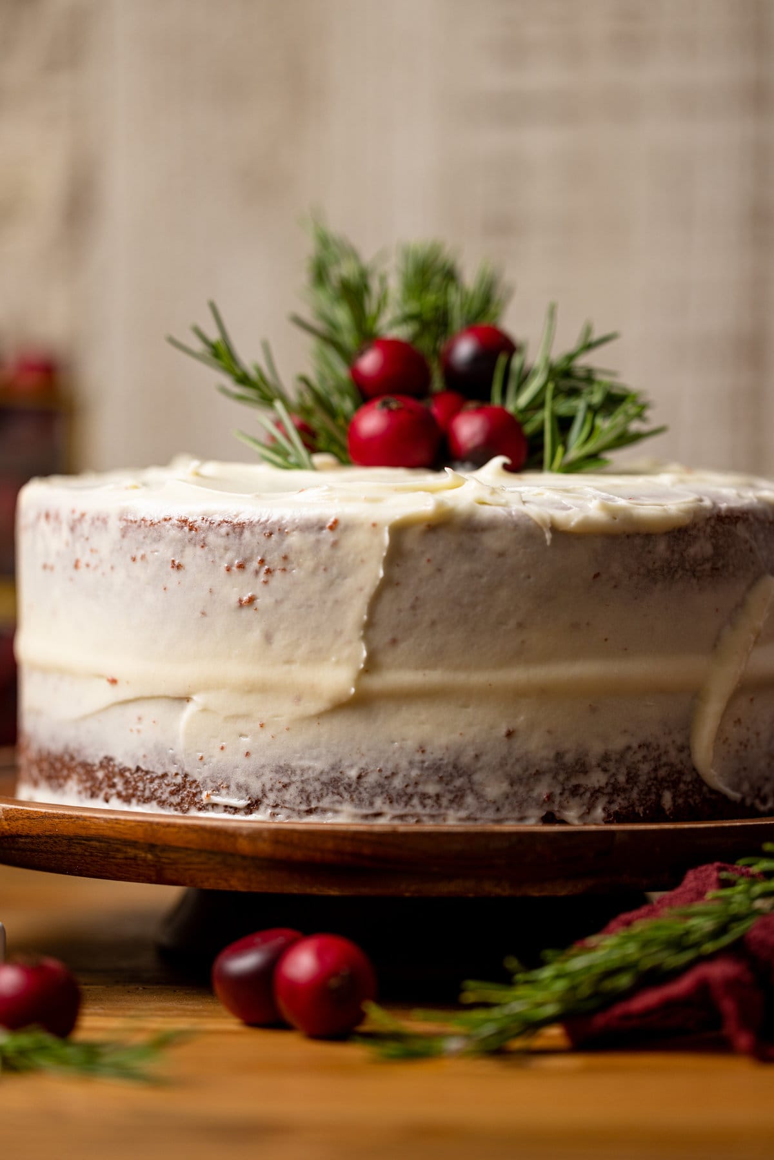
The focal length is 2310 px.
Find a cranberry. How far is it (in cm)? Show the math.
Pixel: (324, 985)
Edges: (313, 1037), (335, 935)
Size in the image = √((335 − 313)² + (1037 − 935)²) = 104 px
True size ≈ 1.9 cm
Distance = focal length × true size / size in the image = 2310 × 1.9 / 104 = 42.2 cm
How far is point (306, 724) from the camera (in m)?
0.454
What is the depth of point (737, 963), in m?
0.413
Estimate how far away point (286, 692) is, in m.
0.453
